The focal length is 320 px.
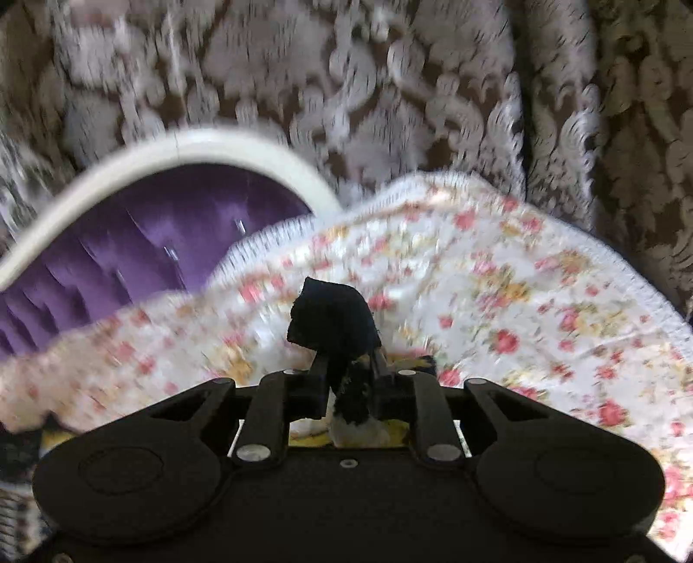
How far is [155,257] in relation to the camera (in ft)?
1.24

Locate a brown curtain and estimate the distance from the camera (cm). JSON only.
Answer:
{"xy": [390, 78], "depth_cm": 35.6}

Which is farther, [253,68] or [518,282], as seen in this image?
[253,68]

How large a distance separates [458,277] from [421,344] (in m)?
0.09

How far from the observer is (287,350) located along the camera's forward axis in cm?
26.7

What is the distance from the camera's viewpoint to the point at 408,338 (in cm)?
25.0

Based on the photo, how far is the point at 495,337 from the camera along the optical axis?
0.23m

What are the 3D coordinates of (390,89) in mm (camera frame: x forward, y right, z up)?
(364, 52, 254)

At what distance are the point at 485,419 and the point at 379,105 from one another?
0.40 meters

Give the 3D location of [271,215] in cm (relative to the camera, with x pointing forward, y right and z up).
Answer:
(40.1, -10.2, 9.0)

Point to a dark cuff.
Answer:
[333, 320]

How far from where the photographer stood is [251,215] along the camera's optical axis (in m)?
0.39

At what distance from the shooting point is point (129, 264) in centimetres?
37.1

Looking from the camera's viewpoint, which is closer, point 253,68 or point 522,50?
point 522,50

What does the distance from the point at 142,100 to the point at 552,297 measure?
525mm

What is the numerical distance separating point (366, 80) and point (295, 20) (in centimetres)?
11.7

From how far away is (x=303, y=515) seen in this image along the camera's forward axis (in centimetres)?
4.2

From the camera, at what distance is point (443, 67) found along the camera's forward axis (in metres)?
0.32
